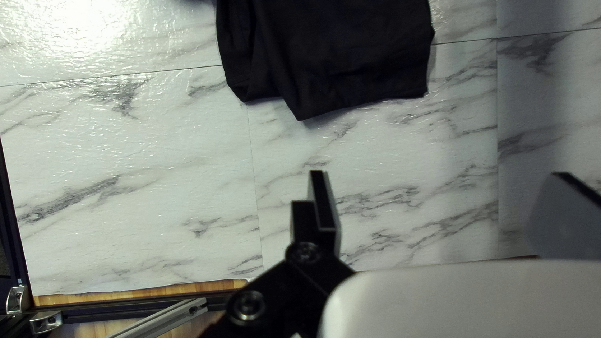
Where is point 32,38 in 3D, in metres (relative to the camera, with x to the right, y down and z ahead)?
(-0.317, -0.155, 0.430)

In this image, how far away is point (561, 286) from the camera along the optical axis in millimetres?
78

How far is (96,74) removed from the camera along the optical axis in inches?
17.36

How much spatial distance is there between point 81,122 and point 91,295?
22.6cm

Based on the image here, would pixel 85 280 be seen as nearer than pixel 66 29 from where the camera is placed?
No

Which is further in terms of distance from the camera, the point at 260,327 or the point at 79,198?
the point at 79,198

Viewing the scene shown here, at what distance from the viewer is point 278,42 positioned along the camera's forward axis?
443mm

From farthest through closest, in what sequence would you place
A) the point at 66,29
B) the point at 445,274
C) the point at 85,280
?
the point at 85,280, the point at 66,29, the point at 445,274

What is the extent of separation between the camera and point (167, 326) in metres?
0.436

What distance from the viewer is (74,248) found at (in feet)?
1.526

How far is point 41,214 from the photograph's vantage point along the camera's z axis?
1.496 ft

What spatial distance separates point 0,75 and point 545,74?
0.658 meters

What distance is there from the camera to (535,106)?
1.605 ft

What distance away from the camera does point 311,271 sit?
0.099 metres

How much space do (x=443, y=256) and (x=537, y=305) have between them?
1.526ft

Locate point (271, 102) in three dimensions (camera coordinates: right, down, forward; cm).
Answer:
(-3.6, -8.1, 46.3)

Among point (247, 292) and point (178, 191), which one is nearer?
point (247, 292)

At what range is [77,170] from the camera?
453 millimetres

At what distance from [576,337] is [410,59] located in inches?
17.22

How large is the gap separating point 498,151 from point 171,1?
1.433 feet

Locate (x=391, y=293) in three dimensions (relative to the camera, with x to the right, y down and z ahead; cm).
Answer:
(1.8, 2.4, 7.5)

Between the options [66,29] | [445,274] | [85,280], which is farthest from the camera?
[85,280]

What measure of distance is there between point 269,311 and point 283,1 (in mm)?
410
